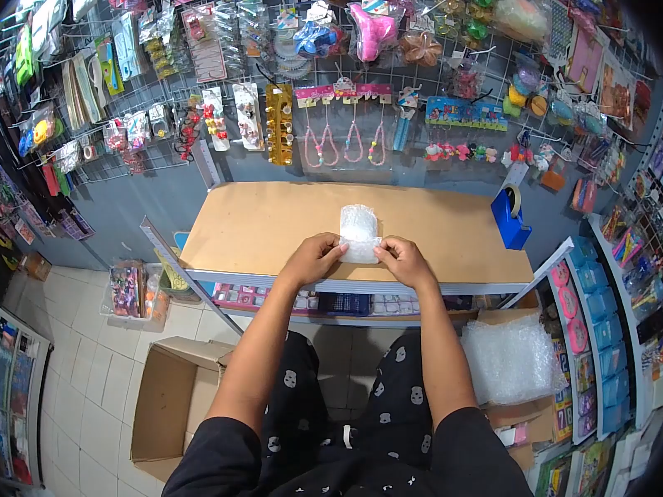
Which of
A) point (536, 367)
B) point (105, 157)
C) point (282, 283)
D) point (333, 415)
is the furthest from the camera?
point (333, 415)

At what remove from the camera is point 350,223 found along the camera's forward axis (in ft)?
1.869

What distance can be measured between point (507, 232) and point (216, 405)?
737 mm

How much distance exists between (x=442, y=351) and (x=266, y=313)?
0.313m

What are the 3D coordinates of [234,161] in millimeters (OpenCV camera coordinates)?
(-278, -253, 673)

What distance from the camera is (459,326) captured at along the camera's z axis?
2.062ft

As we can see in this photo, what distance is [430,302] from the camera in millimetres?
437

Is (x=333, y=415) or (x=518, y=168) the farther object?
(x=333, y=415)

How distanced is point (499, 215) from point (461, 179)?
158 millimetres

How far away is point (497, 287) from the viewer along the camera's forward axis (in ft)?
1.675

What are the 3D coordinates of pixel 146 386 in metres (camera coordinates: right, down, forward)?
(-0.615, 0.463, 0.592)

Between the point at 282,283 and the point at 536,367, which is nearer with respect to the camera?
the point at 282,283

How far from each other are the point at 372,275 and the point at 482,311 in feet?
1.257

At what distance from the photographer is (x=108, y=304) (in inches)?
42.09

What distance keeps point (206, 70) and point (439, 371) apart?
2.566ft

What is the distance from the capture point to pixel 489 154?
54.3 centimetres

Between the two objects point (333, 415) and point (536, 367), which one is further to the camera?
point (333, 415)

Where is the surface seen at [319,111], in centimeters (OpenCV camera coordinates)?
(-2.5, -31.4, 52.7)

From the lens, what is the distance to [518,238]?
0.517 metres

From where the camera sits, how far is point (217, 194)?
0.666m

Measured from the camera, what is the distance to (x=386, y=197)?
651mm

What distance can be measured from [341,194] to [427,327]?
39.2 cm

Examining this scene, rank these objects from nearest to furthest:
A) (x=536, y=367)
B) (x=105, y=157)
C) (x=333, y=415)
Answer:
(x=536, y=367) → (x=105, y=157) → (x=333, y=415)
